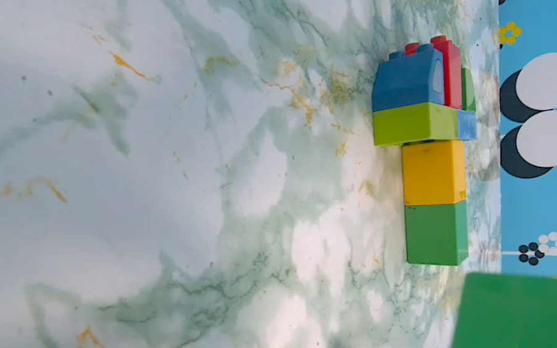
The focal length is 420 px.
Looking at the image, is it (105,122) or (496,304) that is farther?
(105,122)

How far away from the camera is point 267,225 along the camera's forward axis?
0.551 feet

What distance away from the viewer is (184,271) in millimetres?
128

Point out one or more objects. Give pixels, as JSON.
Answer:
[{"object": "multicoloured lego assembly", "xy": [428, 149]}]

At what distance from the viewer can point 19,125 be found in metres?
0.09

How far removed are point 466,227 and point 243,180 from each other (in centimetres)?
20.7

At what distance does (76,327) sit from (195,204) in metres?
0.05

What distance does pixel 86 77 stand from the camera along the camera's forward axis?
105 mm

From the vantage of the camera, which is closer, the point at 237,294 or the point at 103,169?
the point at 103,169

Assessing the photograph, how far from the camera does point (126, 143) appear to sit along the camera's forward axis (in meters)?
0.11

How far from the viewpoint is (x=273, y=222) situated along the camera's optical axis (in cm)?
17.1

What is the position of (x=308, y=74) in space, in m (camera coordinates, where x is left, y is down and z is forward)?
(-0.012, -0.042, 0.204)

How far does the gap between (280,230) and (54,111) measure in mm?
102

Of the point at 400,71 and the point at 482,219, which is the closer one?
the point at 400,71

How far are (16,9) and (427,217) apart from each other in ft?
0.87

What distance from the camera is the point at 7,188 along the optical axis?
8.6 cm

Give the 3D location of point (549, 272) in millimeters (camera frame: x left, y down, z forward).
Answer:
(-387, 141, 664)

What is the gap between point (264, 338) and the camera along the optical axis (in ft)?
0.53
